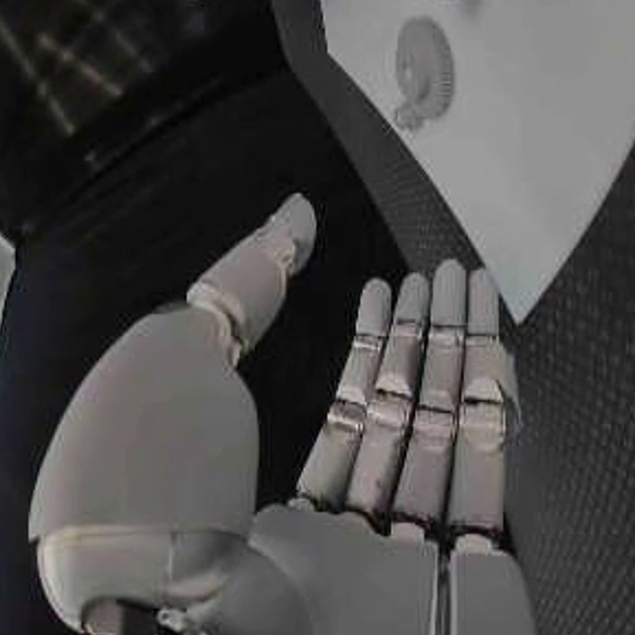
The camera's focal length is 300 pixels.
1. So how far away from us is point <93, 135> in this picture? Answer in mm. No need to be exact. Leave out the unit.
1292
2. Depth reading at the gear at <422, 71>? Answer in mm. No need to be exact. Leave out the unit.
184
3. Which one's nearer, point <293, 49> or point <313, 137>?
point <293, 49>
4. Next: point <20, 339> or point <444, 124>, which is closer to the camera?
point <444, 124>
5. Point <108, 251> closer than point <491, 42>? Yes or no?
No.
